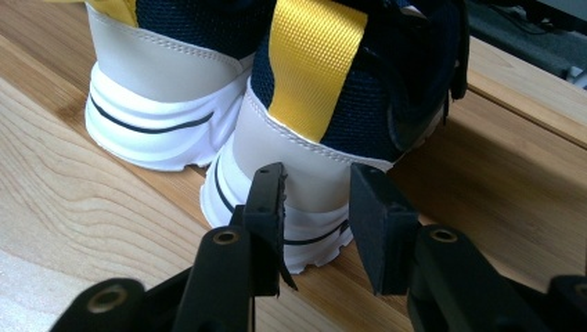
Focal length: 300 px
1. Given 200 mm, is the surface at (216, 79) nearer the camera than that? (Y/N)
Y
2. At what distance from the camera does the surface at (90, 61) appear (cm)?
20.1 cm
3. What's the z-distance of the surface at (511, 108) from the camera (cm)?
23.7 cm
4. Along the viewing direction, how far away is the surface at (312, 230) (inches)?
4.5 in
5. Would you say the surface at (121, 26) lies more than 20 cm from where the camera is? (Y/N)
N
